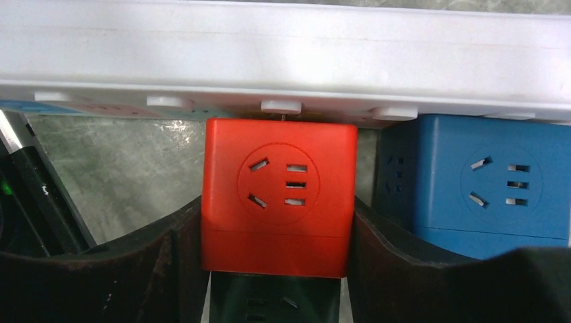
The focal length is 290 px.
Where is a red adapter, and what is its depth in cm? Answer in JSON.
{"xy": [278, 190], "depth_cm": 10.8}
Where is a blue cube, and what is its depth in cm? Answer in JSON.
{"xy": [475, 171], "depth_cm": 10.8}
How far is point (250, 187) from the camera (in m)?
0.11
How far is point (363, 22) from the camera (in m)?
0.09
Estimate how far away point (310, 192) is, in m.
0.11
